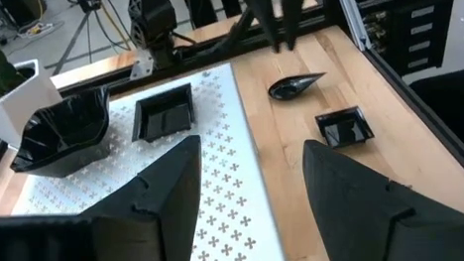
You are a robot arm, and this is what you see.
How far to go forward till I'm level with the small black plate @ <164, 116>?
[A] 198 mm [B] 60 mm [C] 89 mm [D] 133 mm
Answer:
A
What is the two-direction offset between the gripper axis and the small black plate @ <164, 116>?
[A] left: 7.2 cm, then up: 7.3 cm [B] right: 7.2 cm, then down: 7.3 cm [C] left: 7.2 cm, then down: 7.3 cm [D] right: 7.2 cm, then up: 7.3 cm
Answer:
C
